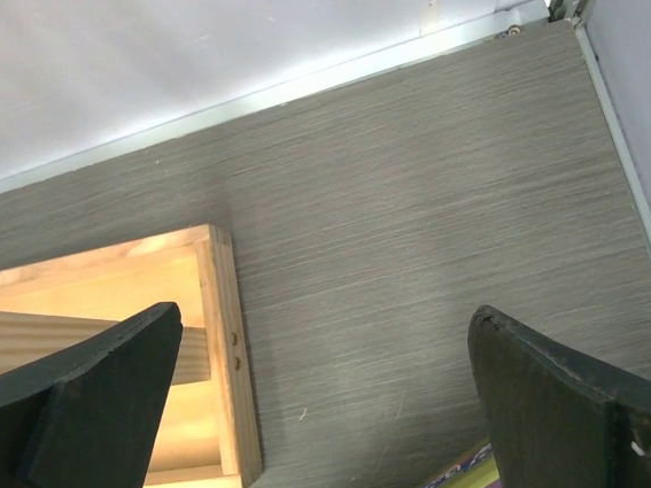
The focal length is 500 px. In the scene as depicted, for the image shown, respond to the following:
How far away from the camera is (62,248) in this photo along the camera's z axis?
0.55m

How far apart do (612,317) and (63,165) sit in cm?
58.4

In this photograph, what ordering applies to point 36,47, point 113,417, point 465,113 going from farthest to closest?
point 465,113 → point 36,47 → point 113,417

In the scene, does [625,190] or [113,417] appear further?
[625,190]

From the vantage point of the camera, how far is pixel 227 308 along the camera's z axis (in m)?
0.46

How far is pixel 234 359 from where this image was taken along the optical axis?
45.9 cm

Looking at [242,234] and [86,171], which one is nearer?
[242,234]

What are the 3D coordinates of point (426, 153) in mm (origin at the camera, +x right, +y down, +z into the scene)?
(97, -86, 475)

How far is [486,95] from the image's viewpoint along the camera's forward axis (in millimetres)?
471

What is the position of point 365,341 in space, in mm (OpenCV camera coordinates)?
(38, 91, 461)

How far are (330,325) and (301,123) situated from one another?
206 millimetres

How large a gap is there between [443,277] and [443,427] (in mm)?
134

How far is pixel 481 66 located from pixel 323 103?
0.16 m

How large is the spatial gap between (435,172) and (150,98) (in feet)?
0.95

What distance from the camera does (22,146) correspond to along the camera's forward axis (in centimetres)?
52.9

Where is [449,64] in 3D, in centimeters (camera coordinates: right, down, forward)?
(12.1, -17.4, 48.4)

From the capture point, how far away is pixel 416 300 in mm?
457

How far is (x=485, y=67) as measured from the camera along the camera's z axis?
0.48m

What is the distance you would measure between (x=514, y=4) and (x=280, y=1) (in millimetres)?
231

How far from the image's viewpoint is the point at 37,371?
93 mm

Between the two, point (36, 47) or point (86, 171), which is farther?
point (86, 171)

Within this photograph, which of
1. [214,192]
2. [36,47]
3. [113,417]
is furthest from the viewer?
[214,192]

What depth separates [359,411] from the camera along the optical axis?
0.45 m
